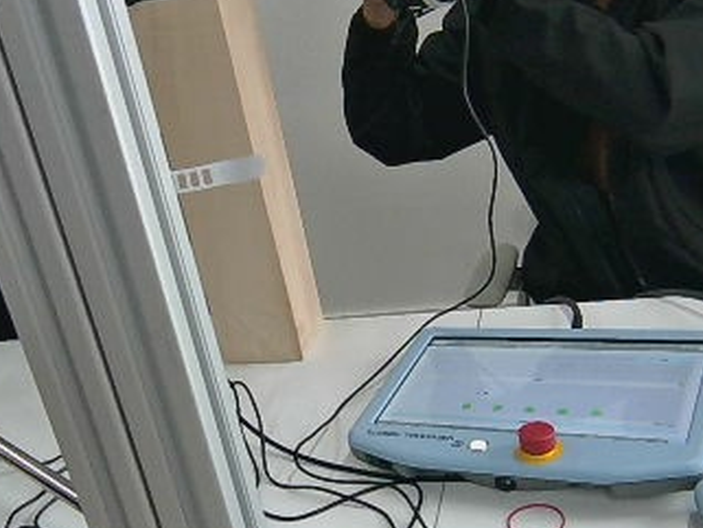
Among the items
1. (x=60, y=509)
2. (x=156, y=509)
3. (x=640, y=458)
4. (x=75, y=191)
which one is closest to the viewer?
(x=75, y=191)

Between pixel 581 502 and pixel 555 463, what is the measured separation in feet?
0.12

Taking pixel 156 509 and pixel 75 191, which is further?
pixel 156 509

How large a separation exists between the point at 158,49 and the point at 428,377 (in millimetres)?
407

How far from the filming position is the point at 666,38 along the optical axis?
3.763 feet

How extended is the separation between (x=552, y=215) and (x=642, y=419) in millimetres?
550

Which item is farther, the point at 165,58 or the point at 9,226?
the point at 165,58

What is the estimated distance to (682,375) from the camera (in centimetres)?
87.9

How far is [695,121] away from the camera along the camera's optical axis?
1.17 meters

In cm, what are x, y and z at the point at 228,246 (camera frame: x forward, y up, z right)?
(105.8, 1.8, -12.9)

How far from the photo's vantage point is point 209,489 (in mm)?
361

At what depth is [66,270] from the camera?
0.33 meters

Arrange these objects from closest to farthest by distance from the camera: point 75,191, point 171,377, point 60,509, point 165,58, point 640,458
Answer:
point 75,191 → point 171,377 → point 640,458 → point 60,509 → point 165,58

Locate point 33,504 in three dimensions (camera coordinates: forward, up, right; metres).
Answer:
(0.921, -0.225, -0.297)

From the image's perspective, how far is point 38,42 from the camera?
300 mm

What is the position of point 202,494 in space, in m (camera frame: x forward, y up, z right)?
(0.362, -0.084, -0.054)

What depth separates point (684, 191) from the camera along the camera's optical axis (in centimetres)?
126.2

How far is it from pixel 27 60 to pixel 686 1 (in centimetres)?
102.6

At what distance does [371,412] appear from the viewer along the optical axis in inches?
35.91

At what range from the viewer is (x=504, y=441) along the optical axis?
32.91 inches

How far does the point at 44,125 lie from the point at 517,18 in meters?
0.98

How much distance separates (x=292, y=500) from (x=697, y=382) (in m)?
0.36

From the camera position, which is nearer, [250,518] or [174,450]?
[174,450]
